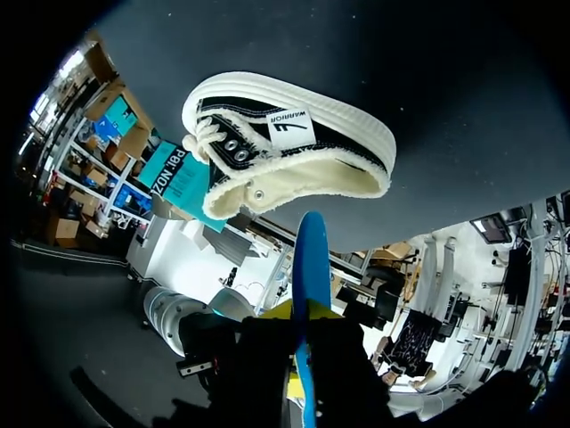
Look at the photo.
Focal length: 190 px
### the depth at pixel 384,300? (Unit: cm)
230.8 centimeters

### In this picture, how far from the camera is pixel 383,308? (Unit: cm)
231.7 centimeters

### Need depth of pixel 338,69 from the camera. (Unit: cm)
10.3 centimeters

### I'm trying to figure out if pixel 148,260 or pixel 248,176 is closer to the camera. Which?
pixel 248,176

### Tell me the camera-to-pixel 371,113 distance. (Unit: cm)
13.1 centimeters

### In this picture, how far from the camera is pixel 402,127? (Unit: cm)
12.7 centimeters

